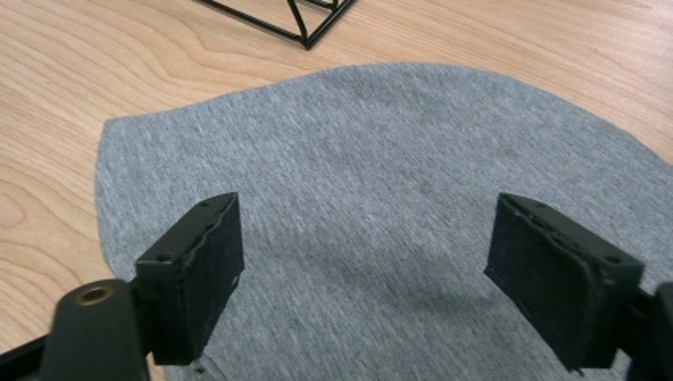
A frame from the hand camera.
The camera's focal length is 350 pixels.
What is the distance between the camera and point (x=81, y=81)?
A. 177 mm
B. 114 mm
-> A
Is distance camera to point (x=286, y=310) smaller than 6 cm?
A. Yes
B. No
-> B
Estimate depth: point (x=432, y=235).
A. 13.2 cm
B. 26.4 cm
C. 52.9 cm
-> A
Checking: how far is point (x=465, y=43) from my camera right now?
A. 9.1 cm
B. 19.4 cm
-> B
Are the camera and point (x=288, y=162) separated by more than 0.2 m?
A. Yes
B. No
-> B
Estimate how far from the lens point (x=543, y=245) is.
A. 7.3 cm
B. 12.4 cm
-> A
